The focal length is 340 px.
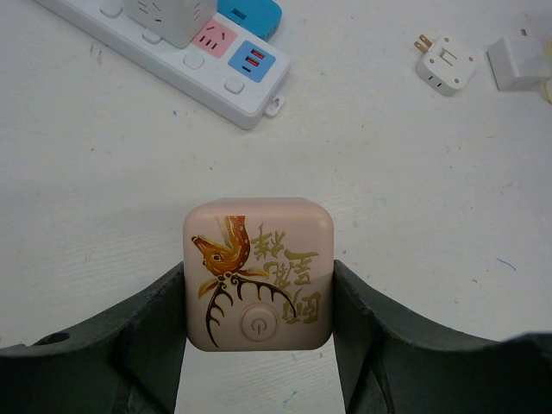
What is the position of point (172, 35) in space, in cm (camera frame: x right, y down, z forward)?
(-9.2, -14.7, 28.2)

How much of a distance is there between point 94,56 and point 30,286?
208 millimetres

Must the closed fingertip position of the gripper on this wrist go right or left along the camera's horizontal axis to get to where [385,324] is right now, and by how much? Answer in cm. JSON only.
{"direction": "right", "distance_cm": 3.2}

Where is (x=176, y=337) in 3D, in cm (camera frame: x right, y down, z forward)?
(-3.7, 4.5, 11.7)

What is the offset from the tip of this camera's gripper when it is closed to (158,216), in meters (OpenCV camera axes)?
(-0.097, -0.019, 0.137)

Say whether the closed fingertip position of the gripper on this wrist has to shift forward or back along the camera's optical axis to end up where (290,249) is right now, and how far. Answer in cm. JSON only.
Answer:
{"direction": "back", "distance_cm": 2.7}

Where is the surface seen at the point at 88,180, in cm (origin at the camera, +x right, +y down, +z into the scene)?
(-16.2, -2.5, 28.0)

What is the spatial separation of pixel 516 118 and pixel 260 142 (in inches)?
12.34

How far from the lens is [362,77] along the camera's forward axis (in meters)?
0.365

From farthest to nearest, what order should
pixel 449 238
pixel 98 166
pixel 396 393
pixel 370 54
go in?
1. pixel 370 54
2. pixel 449 238
3. pixel 98 166
4. pixel 396 393

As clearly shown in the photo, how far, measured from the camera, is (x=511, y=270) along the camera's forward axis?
0.346 m

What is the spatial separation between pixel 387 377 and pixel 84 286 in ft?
0.855

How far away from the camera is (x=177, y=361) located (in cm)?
11.8

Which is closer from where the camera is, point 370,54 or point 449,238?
point 449,238

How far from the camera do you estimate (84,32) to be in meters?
0.311

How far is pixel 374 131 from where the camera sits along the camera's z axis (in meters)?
0.352

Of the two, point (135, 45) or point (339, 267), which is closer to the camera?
point (339, 267)

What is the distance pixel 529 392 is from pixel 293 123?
31.6 centimetres

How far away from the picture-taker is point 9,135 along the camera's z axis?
0.906 ft

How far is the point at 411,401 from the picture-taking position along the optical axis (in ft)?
0.201

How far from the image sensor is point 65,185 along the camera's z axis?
0.276 meters

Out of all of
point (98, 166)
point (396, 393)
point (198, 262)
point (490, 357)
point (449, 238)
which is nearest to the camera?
point (490, 357)

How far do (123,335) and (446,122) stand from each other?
39.1 centimetres

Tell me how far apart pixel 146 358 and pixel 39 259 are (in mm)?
227

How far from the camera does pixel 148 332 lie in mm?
92

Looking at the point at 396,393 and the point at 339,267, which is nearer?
the point at 396,393

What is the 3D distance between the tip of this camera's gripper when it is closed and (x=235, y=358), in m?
0.159
